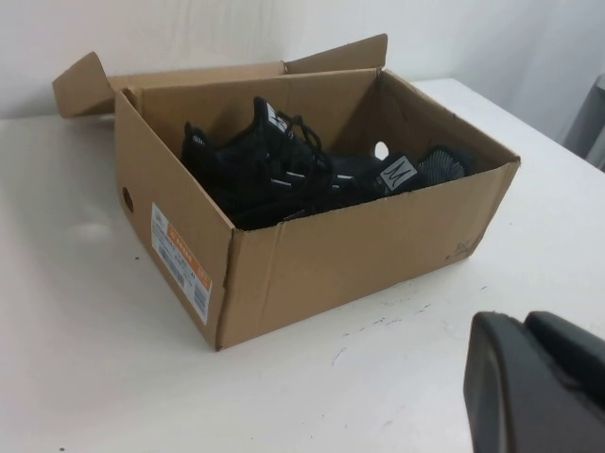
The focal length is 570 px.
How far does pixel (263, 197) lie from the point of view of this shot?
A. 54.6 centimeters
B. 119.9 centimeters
A.
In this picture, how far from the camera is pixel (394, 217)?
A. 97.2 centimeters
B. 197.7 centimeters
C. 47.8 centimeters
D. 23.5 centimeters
C.
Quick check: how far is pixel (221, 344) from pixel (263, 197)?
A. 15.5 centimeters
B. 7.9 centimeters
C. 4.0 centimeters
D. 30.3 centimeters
A.
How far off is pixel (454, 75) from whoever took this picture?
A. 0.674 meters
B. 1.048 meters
B.
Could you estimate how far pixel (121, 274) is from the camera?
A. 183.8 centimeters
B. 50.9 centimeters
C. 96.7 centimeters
B.
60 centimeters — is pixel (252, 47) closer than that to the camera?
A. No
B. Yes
A.
